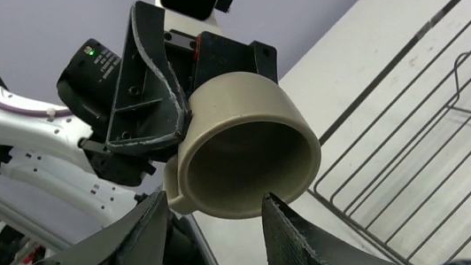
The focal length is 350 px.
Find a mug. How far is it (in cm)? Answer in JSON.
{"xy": [249, 145], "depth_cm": 19.7}
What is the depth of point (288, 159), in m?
0.184
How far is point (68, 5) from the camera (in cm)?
67.9
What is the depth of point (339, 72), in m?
0.687
